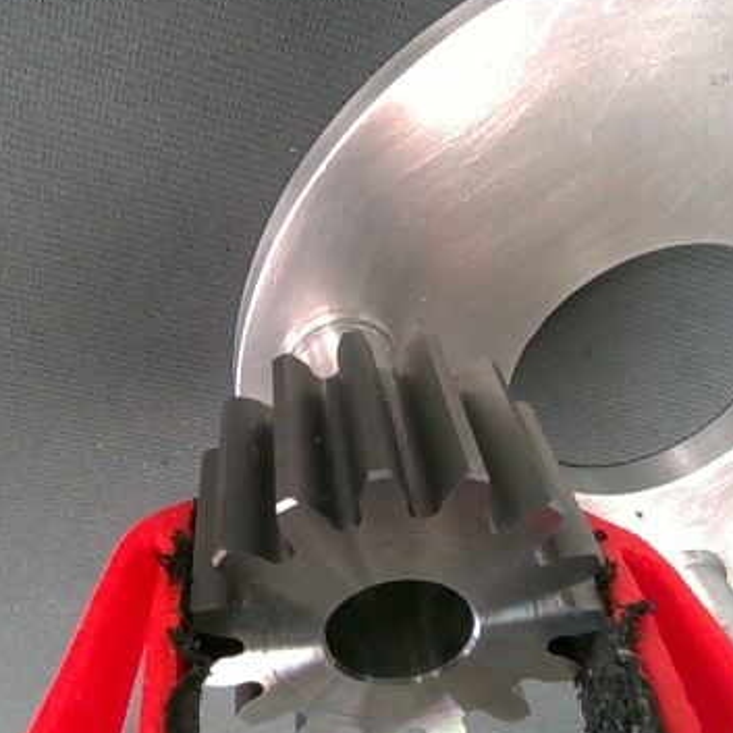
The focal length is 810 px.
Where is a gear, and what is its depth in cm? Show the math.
Location: (397, 547)
Edges: (198, 531), (600, 561)
Apparent span = √((600 - 198)² + (561 - 531)²) = 403 px
Physical span ≈ 3.9 cm
Depth = focal length × physical span / apparent span = 810 × 3.9 / 403 = 7.8 cm
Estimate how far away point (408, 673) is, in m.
0.08
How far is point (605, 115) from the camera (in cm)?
10.6
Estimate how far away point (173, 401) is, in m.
0.13
